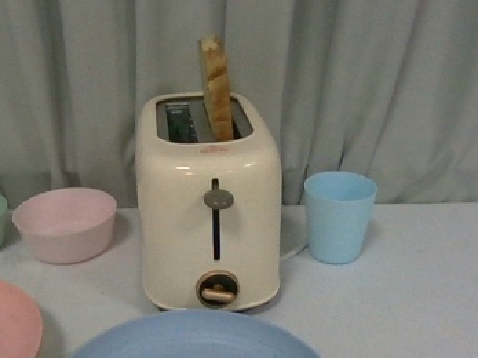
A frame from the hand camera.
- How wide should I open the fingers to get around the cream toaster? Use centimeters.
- 12.6 cm
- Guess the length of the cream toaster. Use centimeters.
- 18.2 cm
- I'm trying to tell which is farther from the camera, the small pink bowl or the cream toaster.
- the small pink bowl
